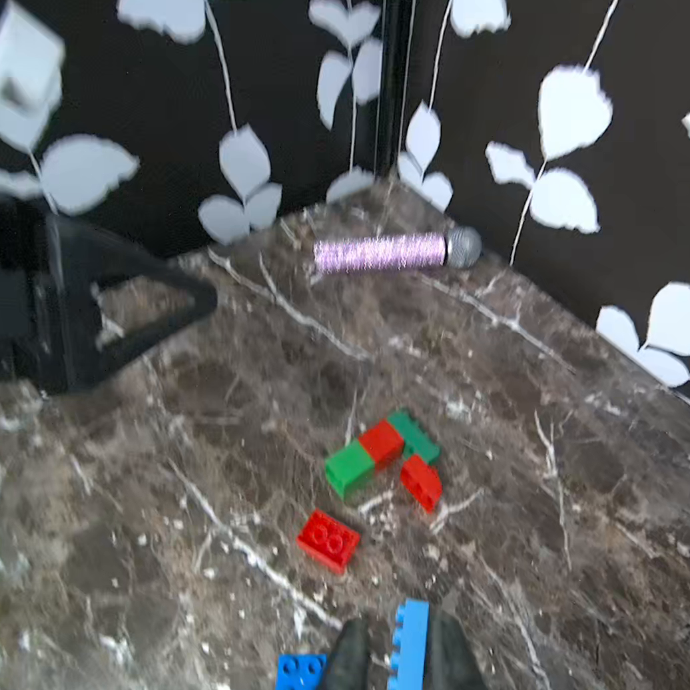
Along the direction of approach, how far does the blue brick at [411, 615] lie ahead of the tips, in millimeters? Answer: About 183 mm.
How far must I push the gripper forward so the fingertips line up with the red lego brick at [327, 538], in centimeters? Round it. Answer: 24 cm in the pointing direction.
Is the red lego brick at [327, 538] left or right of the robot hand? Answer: The answer is left.
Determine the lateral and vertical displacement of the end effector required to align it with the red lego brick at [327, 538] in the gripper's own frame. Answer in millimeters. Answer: Go 62 mm to the left and 209 mm down.
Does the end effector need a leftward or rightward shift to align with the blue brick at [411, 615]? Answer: Right, no doubt.
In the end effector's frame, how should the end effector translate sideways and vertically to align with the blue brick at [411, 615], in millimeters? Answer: The in-plane displacement from the gripper axis to the blue brick at [411, 615] amounts to 12 mm to the right and 232 mm down.
